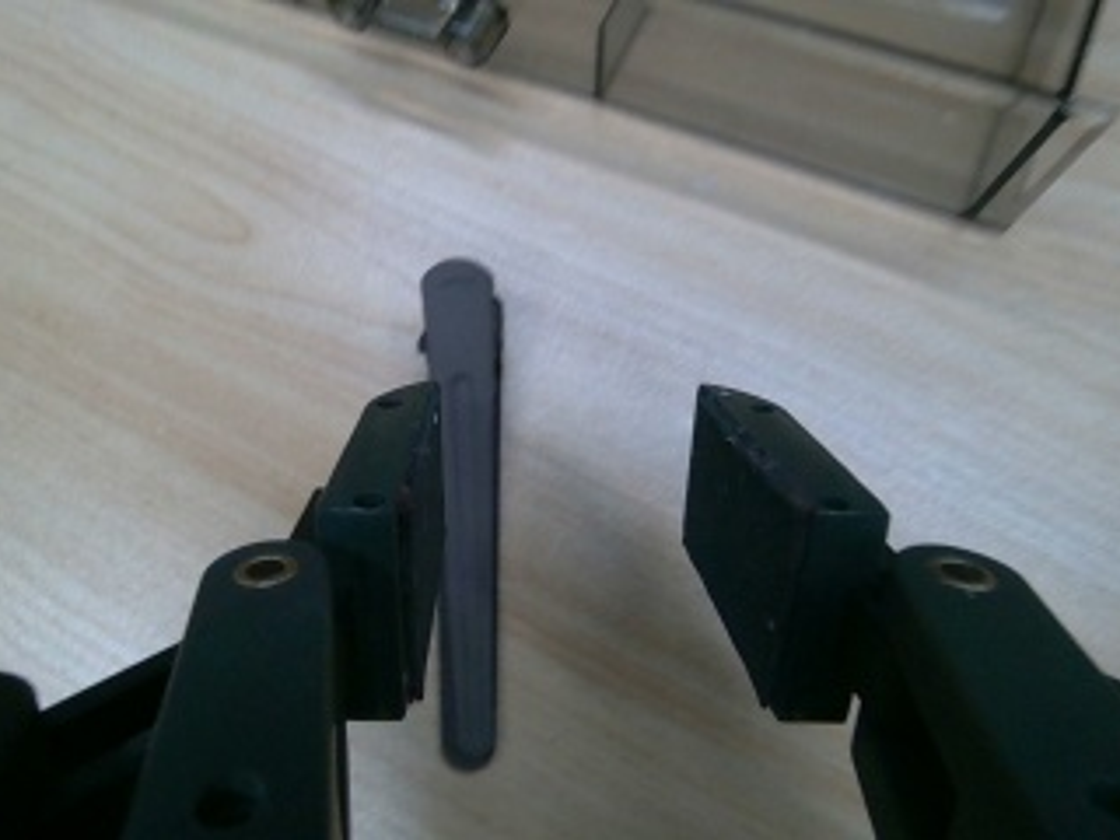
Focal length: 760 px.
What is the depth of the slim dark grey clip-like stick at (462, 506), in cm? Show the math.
Real size: about 8.5 cm
Edge pixels: (462, 260), (462, 768)
Size in pixels = 768 - 260 = 508 px
Distance = focal length * real size / size in pixels = 760 * 8.5 / 508 = 12.7 cm
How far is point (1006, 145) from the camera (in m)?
0.12
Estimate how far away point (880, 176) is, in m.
0.14
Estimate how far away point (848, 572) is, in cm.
7.3
